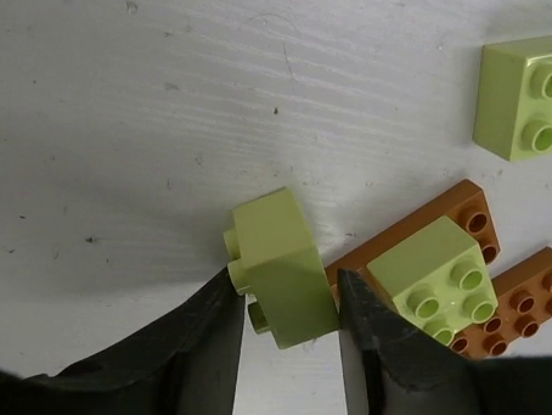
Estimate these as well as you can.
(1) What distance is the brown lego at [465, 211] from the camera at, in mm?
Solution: Roughly 157 mm.
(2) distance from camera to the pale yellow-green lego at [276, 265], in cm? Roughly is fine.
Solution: Roughly 12 cm.
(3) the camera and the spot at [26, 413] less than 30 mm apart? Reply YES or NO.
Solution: NO.
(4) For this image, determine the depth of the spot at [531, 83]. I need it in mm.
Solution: Roughly 130 mm.
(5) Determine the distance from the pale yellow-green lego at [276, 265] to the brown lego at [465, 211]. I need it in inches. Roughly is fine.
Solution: Roughly 3 in.
